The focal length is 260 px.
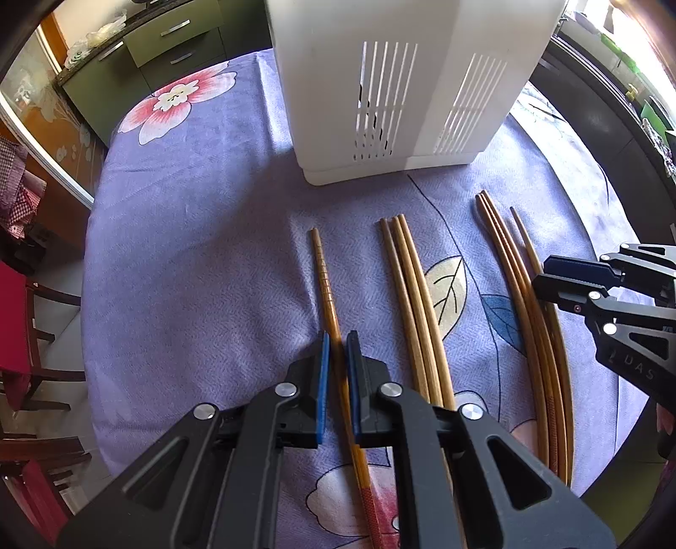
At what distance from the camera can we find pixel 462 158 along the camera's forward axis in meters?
0.158

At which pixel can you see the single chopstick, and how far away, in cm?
[328, 287], 13.7 cm

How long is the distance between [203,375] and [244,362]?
0.027m

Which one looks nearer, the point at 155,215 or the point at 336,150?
the point at 336,150

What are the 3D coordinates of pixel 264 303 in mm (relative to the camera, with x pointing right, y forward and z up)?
(-39, 136, -14)

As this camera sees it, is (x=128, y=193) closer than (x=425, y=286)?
No

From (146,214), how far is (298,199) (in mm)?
121

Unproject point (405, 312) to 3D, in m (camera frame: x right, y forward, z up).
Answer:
(0.036, 0.131, -0.019)

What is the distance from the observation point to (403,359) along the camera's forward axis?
12.7cm

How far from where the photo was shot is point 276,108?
0.186 meters

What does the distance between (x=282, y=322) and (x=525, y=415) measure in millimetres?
162

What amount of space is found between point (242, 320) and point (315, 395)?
0.071 metres

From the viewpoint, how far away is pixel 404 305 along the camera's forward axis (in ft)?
0.434

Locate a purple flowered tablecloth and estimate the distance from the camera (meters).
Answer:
(190, 237), 0.149 meters

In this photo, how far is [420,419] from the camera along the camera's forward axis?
0.065 metres

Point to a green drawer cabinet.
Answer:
(169, 55)

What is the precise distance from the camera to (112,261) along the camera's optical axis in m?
0.144

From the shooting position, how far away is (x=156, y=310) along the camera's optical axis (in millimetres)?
134

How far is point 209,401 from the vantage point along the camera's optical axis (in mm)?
118

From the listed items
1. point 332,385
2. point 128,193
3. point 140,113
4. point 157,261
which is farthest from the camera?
point 140,113
